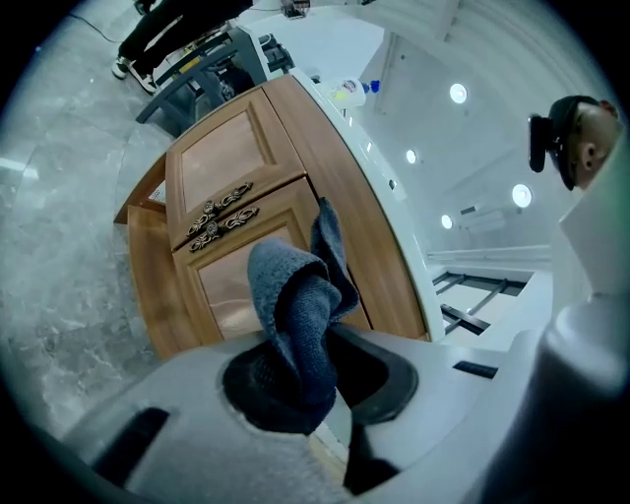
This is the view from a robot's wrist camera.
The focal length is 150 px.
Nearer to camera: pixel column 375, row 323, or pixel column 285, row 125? pixel column 375, row 323
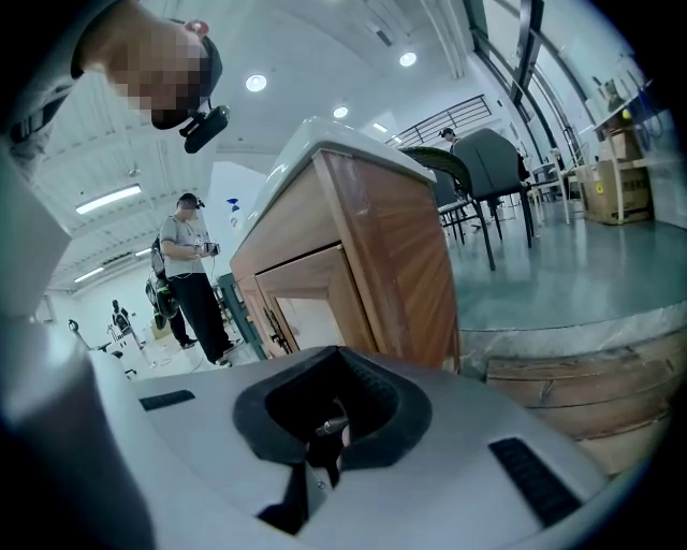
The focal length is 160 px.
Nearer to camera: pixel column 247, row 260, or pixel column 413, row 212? pixel column 413, row 212
